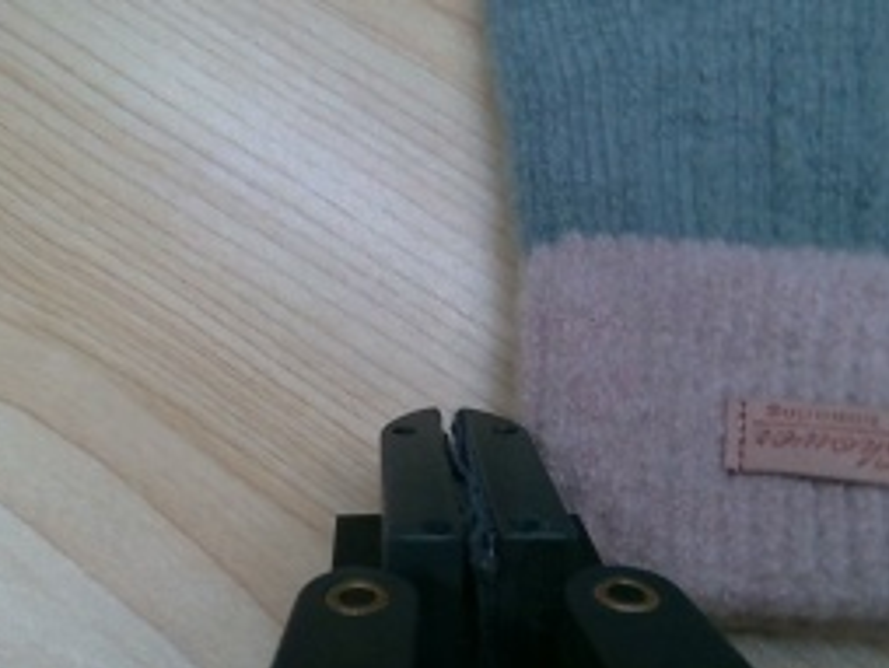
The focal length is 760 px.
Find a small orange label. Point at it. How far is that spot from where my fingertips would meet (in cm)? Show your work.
Where the fingertips would meet: pixel (443, 463), depth ≈ 11.2 cm
Small orange label: pixel (852, 445), depth ≈ 11.0 cm
Forward = object depth − fingertip depth = 11.0 − 11.2 = -0.2 cm
Right of the fingertips ≈ 5.9 cm
Down from the fingertips ≈ -0.3 cm
Distance = √(forward² + right² + down²) = √((-0.2)² + 5.9² + (-0.3)²) = 5.9 cm
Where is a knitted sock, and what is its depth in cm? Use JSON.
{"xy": [820, 173], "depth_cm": 12.3}
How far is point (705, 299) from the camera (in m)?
0.11
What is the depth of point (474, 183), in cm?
12.8
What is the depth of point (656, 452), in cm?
9.3
